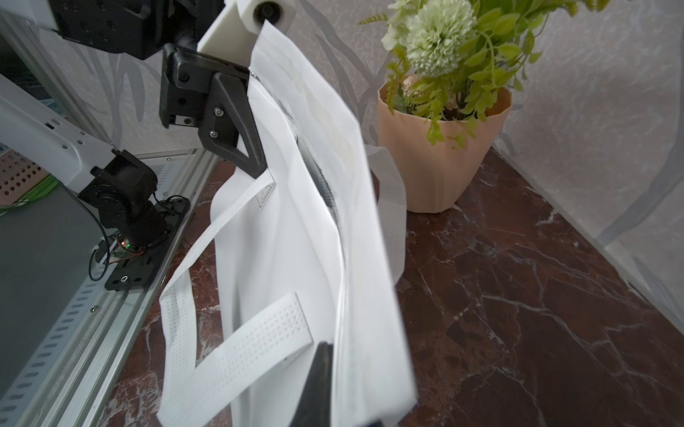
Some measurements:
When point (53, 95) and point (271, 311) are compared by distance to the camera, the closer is point (271, 311).
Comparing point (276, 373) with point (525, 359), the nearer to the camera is point (276, 373).
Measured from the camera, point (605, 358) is 28 cm away.
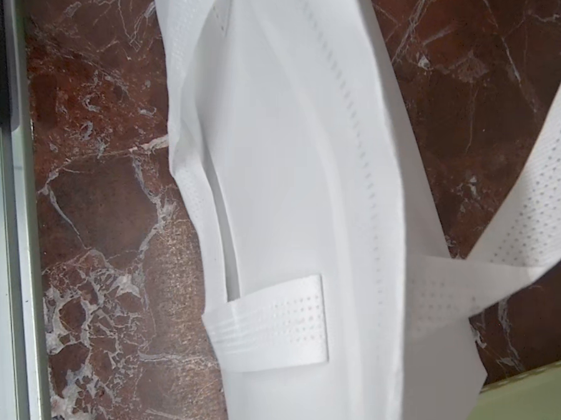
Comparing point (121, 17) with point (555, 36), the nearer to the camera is point (555, 36).
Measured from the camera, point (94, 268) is 39 cm away.
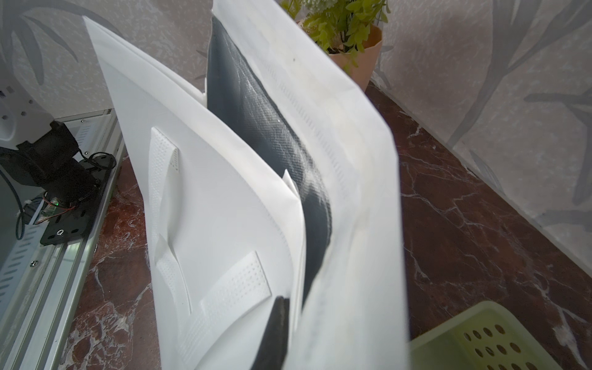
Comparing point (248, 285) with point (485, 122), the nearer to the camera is point (248, 285).
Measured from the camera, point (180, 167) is 15 cm away.
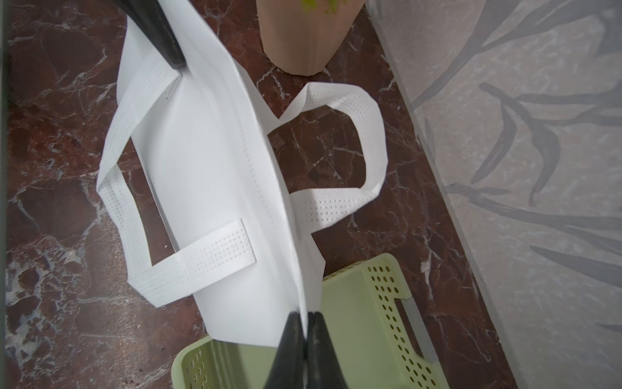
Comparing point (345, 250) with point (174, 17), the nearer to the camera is point (174, 17).
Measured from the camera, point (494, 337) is 41 cm away.
